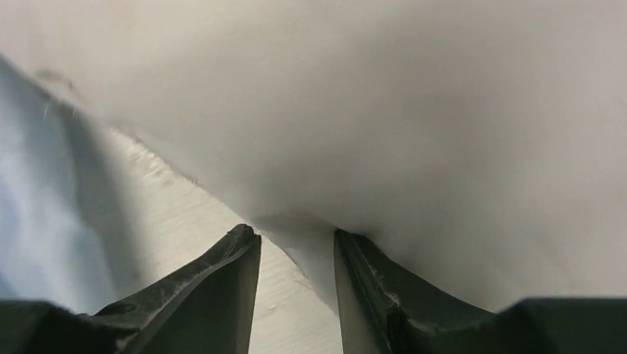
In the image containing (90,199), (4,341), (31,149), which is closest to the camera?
(4,341)

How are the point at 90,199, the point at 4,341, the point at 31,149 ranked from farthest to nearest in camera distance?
the point at 90,199 → the point at 31,149 → the point at 4,341

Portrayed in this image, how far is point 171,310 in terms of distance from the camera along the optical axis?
0.070 m

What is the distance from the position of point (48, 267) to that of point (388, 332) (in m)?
0.201

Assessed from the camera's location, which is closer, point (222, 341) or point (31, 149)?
point (222, 341)

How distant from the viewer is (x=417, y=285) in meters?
0.088

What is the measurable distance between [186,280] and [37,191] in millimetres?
153

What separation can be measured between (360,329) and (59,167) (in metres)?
0.188

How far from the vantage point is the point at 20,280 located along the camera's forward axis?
20.9cm

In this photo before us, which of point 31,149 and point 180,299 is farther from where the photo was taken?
point 31,149

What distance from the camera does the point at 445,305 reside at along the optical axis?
0.075m

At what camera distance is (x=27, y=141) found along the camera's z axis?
199 mm

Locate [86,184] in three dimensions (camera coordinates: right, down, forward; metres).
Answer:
(-0.140, 0.005, 0.247)

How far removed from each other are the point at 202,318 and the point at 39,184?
17.1 cm

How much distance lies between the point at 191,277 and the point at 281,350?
201mm

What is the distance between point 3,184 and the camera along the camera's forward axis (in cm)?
19.8

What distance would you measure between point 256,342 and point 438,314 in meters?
0.224

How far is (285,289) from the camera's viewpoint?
264mm

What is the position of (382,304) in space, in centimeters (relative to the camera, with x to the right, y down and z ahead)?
(1.3, 2.4, 7.7)

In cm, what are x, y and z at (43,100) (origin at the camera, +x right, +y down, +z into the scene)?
(-14.4, -4.1, 21.2)

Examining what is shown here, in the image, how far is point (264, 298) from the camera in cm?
26.4

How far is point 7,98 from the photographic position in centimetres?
19.8

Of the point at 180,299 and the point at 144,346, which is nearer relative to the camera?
the point at 144,346
